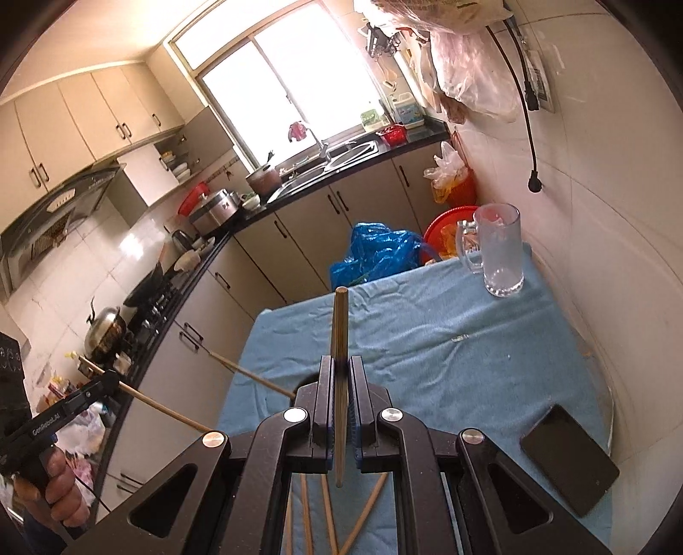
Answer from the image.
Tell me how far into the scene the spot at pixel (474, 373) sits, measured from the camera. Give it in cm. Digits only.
34.4
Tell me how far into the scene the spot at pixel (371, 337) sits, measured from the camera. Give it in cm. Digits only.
49.5
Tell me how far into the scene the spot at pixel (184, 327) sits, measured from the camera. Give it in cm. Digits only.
109.8
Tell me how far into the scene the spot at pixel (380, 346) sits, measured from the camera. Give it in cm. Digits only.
46.8
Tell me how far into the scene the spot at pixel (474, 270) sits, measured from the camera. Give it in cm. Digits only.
44.0
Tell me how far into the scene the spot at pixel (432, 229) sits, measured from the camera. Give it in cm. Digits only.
86.0
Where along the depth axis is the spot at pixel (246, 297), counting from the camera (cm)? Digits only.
160.0
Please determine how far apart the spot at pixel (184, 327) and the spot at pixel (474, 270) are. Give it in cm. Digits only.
120.3
